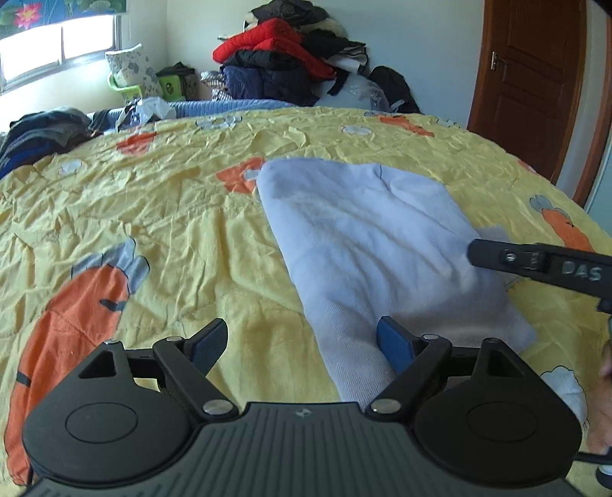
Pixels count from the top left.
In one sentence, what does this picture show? A black gripper reaches toward a pale garment lying on a yellow patterned bedspread, with a pile of clothes and a brown door in the background.
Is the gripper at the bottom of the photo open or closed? Open
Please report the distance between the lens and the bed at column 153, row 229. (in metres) 0.250
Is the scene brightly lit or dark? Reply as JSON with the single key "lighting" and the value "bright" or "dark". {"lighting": "bright"}
